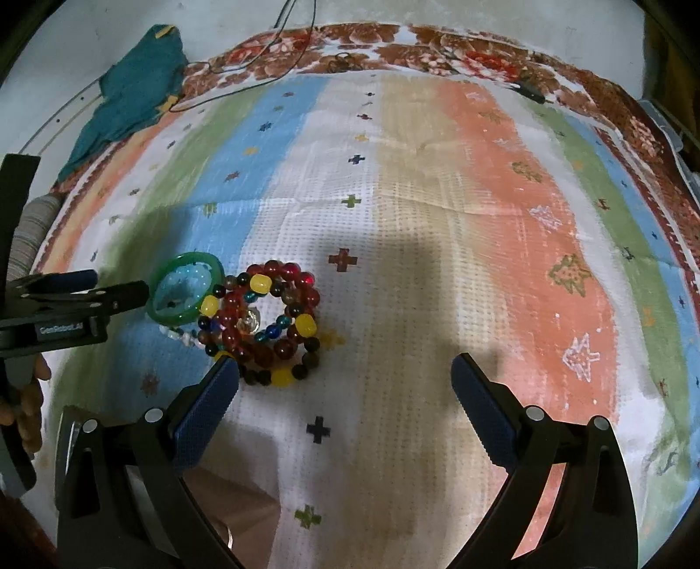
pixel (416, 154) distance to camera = 9.8 inches.
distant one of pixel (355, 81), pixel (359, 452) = Pixel (355, 81).
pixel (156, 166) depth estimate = 12.2 inches.
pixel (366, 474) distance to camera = 4.7 inches.
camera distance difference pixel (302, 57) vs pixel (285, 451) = 13.9 inches.
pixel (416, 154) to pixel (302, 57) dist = 20.6 inches.
